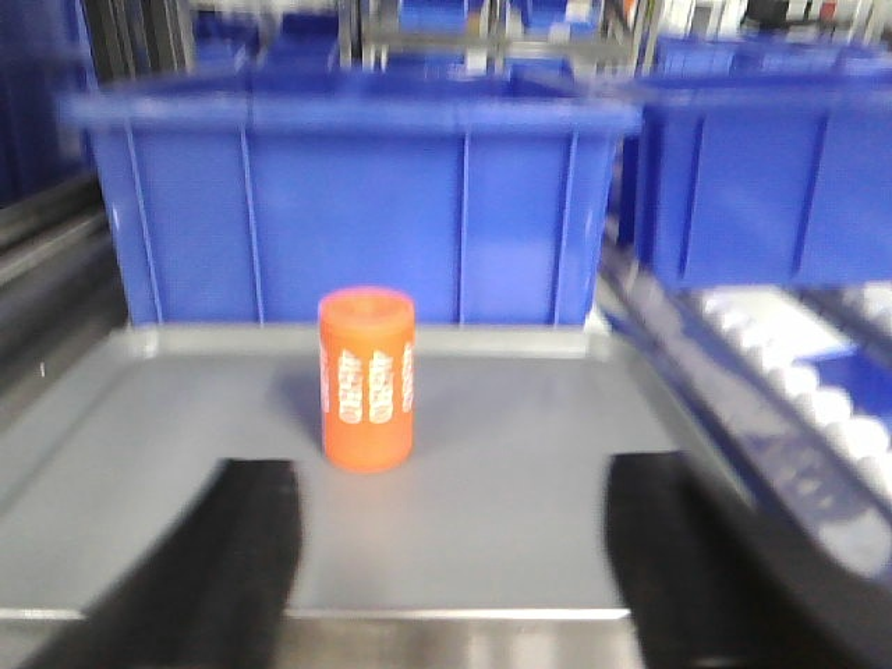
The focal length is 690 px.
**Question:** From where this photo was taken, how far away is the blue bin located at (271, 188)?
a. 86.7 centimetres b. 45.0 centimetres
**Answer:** b.

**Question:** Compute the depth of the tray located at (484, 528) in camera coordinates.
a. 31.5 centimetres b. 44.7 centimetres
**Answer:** a.

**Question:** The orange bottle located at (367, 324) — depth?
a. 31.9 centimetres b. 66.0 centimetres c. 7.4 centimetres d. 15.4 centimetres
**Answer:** a.

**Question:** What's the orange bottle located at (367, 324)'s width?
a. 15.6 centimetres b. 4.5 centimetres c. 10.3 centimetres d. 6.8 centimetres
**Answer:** b.

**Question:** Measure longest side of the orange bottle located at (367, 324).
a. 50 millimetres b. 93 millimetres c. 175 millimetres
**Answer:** b.

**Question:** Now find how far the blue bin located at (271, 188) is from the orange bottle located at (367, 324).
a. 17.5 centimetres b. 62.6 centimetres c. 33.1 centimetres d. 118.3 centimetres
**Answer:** a.

